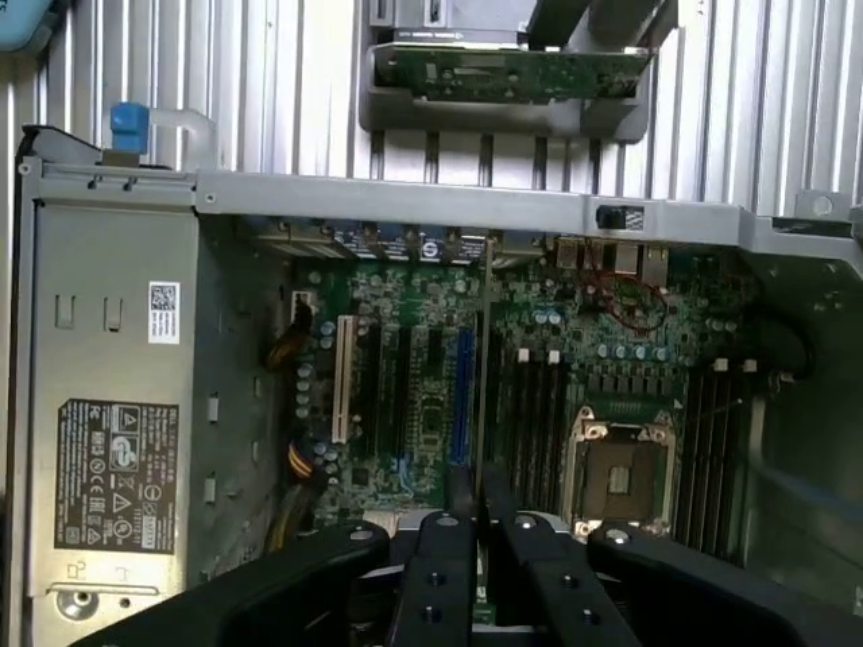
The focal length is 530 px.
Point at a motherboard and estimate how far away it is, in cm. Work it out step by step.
Location: (600, 330)
Edge pixels: (293, 378), (687, 390)
Apparent size = √((687 − 293)² + (390 − 378)²) = 394 px
Actual size ≈ 27.8 cm
Distance from the camera = focal length × actual size / apparent size = 530 × 27.8 / 394 = 37.4 cm
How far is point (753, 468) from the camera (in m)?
0.38
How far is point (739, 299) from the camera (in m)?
0.38
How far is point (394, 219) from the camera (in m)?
0.22
